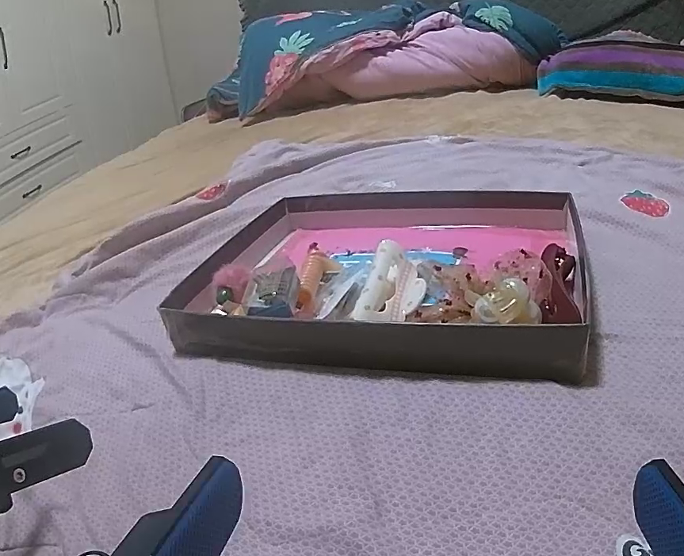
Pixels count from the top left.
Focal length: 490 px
nearer of the point at (590,215) and the point at (114,7) = The point at (590,215)
the point at (464,472) distance to camera = 0.22 m
larger camera distance the point at (161,51) or the point at (490,211) = The point at (161,51)
distance from camera to the point at (180,107) = 2.85 m
the point at (156,3) camera range = 2.56 m
Distance (the point at (161,51), the point at (114,7)) = 0.47 m
